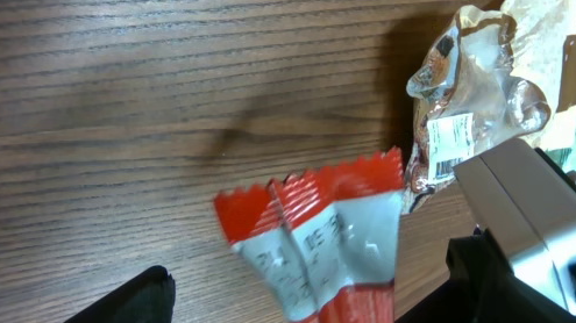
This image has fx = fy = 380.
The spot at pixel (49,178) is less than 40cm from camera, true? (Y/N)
Y

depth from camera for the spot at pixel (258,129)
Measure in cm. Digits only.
22.0

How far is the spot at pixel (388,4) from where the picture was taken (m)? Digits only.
0.232

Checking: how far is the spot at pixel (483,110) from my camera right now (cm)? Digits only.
27.2

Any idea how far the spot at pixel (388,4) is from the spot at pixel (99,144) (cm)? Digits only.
18.3

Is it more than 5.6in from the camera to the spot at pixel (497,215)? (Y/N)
N

